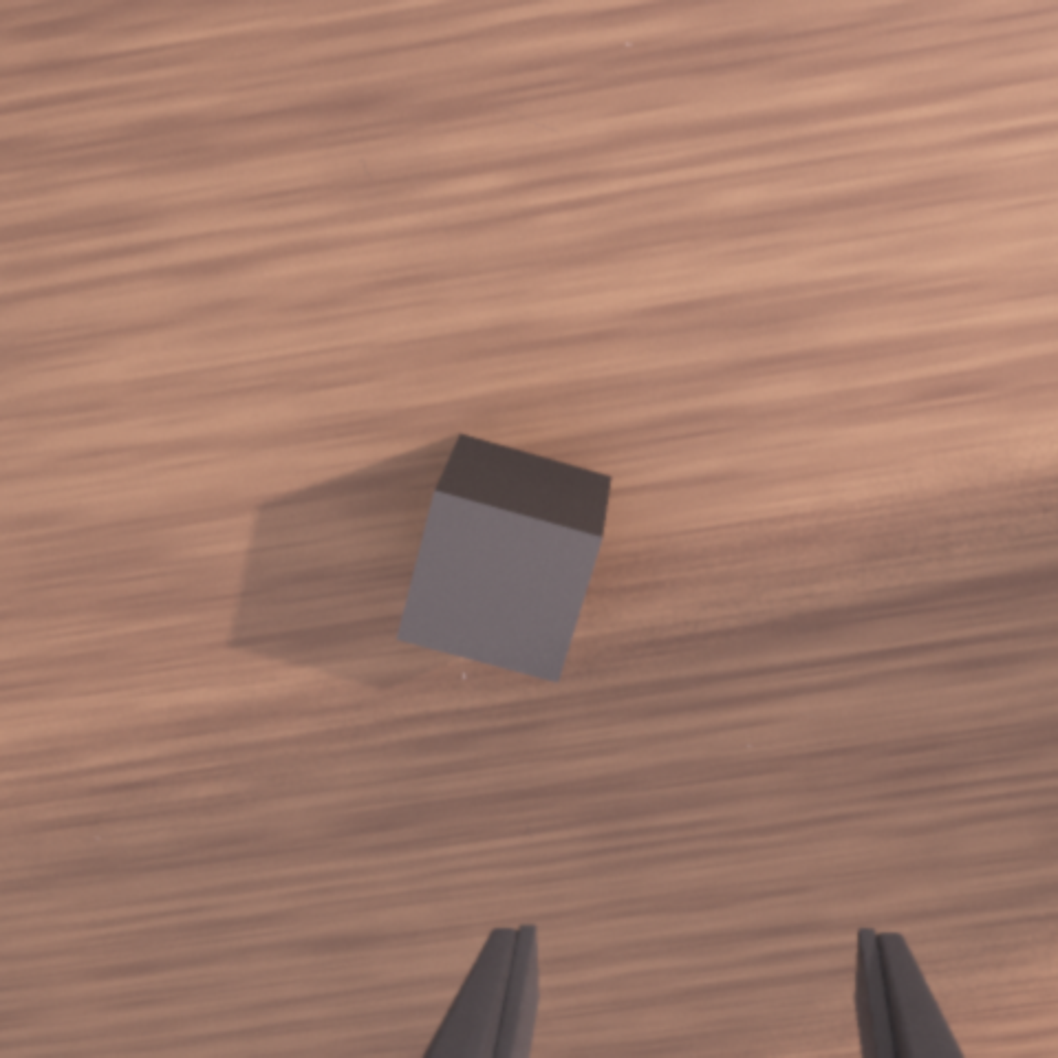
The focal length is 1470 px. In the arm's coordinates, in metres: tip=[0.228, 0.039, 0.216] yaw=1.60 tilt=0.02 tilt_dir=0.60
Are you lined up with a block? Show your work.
Block: pixel (505, 558)
Going straight down, the gripper lands at: (694, 320)
Gap right in the picture ≈ -0.044 m
Gap up in the picture ≈ -0.048 m
Picture right, in the arm's axes = (cos(yaw), sin(yaw)) = (cos(1.60), sin(1.60)) = (-0.029, 1.000)
Picture up, in the arm's axes = (-sin(yaw), cos(yaw)) = (-1.000, -0.029)
Move = gap right × picture right + gap up × picture up = -0.044 × (-0.029, 1.000) + (-0.048) × (-1.000, -0.029) = (0.049, -0.043) m
Goal = tip + move = (0.228, 0.039) + (0.049, -0.043) = (0.277, -0.004) m
Length of the move = √(0.049² + (-0.043)²) = 0.065 m
Lined up (within 0.02 m)? 0.065 ≥ 0.02, so no
